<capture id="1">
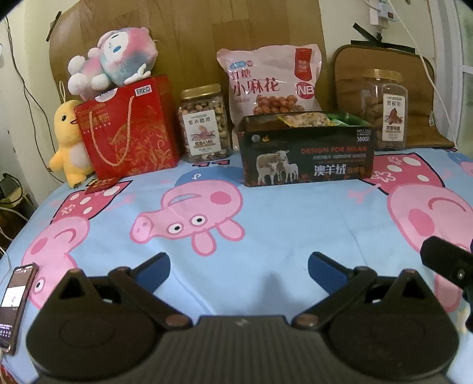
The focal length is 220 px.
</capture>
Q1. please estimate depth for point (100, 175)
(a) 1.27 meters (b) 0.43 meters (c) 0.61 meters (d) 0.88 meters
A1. (b)

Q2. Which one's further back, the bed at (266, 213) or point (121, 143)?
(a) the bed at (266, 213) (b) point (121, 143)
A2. (b)

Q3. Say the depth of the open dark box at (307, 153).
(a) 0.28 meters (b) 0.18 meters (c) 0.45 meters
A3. (a)

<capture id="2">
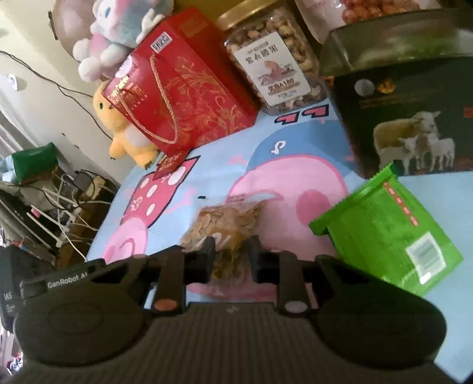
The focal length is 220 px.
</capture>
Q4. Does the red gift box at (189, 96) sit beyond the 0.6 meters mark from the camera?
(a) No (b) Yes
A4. (a)

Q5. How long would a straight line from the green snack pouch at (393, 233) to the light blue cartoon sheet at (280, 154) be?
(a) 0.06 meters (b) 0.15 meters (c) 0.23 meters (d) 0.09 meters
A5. (b)

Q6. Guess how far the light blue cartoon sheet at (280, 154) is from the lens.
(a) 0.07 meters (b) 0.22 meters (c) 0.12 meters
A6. (b)

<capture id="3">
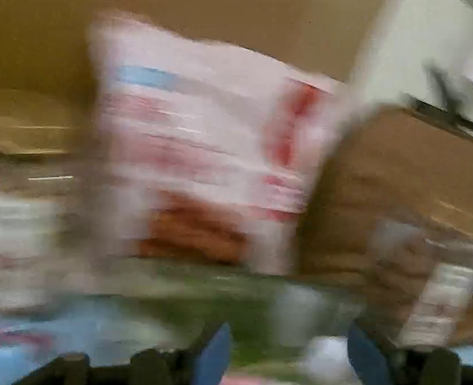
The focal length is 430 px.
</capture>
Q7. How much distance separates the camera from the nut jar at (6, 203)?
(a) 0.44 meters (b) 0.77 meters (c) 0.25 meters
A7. (c)

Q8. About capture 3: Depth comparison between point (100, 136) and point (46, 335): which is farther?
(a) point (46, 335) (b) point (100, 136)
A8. (b)

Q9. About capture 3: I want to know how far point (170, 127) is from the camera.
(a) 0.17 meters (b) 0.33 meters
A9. (b)

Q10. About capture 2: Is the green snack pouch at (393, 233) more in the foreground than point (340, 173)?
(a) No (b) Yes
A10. (b)

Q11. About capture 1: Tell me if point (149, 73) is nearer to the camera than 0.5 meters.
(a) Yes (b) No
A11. (a)

